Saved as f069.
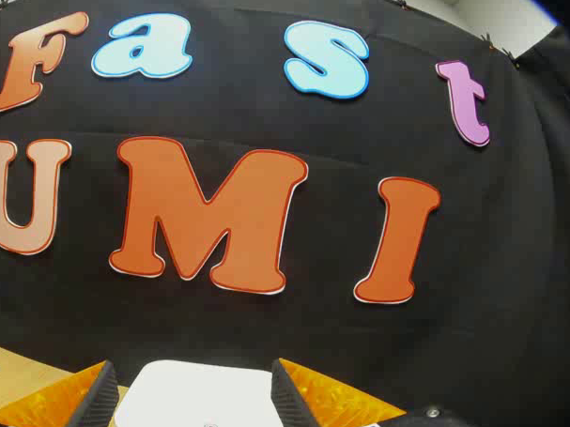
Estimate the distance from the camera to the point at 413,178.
~0.574 m.
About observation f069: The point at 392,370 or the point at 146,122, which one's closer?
The point at 146,122.
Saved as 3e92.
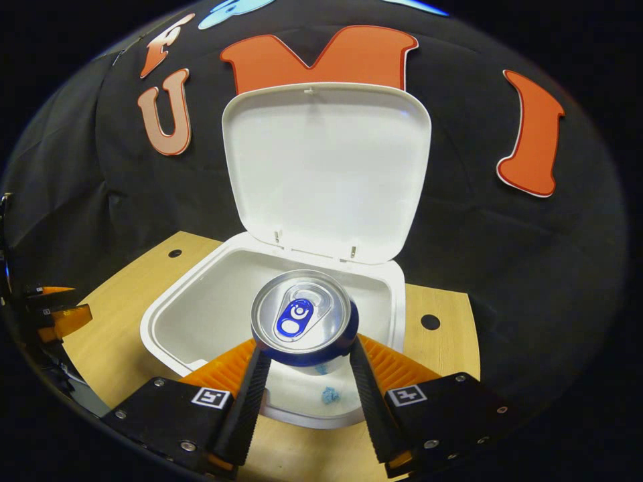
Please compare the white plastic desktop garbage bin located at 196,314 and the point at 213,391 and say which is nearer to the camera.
The point at 213,391.
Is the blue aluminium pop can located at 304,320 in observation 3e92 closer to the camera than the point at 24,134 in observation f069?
Yes.
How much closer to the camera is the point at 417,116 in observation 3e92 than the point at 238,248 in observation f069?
0.392 m.
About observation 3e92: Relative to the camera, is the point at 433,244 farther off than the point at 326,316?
Yes.
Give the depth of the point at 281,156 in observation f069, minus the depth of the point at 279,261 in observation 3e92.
0.287 m.
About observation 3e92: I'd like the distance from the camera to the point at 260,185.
~0.201 m.
